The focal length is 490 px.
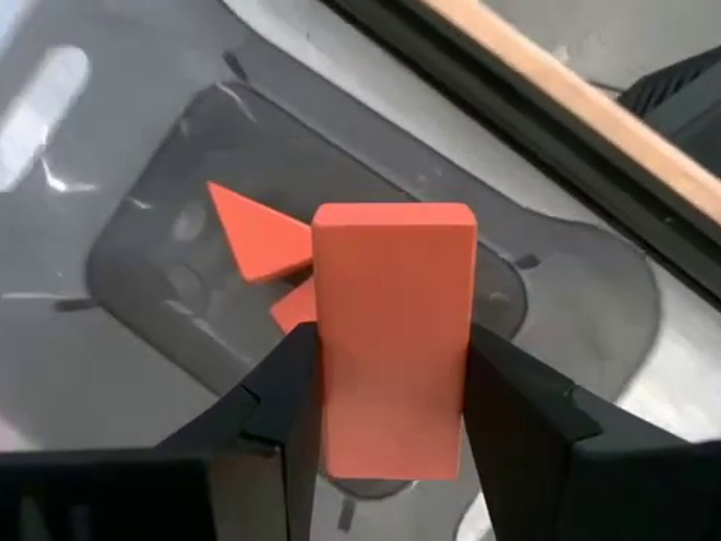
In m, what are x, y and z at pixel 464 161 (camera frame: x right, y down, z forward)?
(0.045, -0.047, 0.213)

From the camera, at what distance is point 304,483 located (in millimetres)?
78

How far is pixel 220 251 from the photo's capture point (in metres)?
0.221

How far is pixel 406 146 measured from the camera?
8.41 inches

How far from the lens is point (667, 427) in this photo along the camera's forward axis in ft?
0.664

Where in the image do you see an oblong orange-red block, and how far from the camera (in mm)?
(391,301), 89 mm

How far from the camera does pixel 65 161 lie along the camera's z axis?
9.07 inches

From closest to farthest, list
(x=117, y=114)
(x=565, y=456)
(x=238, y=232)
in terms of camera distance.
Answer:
(x=565, y=456)
(x=238, y=232)
(x=117, y=114)

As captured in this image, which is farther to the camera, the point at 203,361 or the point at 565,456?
the point at 203,361

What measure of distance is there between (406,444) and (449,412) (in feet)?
0.038

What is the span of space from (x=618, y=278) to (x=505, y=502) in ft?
0.504

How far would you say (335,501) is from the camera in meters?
0.213

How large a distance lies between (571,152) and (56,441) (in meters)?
0.262

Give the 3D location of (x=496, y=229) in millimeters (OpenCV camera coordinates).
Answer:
(57, -18, 208)

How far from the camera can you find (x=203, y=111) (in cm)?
22.3

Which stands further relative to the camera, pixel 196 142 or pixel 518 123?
pixel 196 142

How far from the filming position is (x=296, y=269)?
0.192 metres

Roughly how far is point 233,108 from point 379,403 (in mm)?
172
